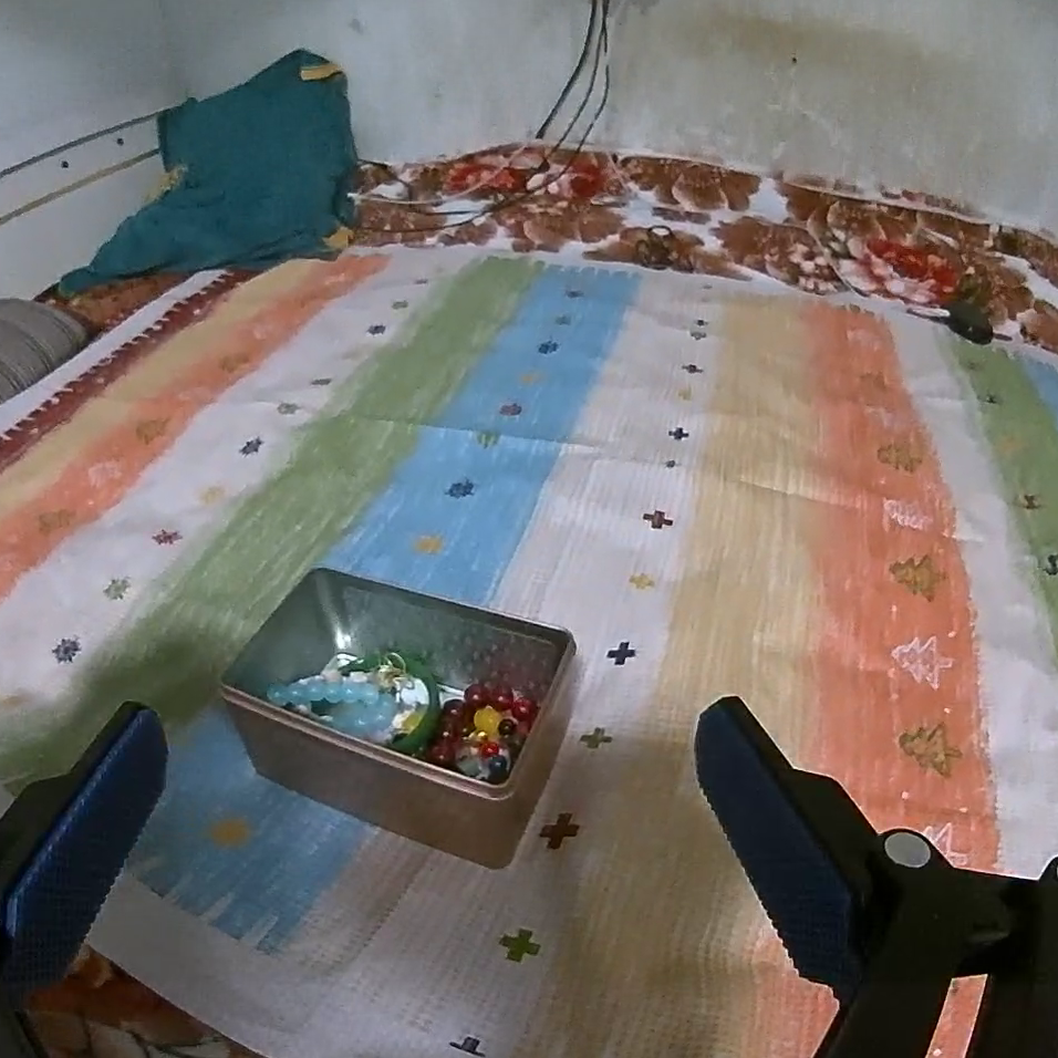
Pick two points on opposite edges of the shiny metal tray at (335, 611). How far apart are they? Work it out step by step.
Actual size ≈ 11.2 cm
Edges: (355, 815), (432, 597)
Size in the image = √((432 − 355)² + (815 − 597)²) = 231 px
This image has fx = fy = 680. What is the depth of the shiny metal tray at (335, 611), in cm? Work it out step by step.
Depth = focal length × actual size ÷ size in the image = 680 × 11.2 ÷ 231 = 33.0 cm
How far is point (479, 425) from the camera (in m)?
0.550
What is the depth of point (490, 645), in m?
0.329
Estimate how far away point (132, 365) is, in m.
0.730
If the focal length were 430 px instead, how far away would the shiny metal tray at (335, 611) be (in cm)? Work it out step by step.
Depth = focal length × actual size ÷ size in the image = 430 × 11.2 ÷ 231 = 20.8 cm
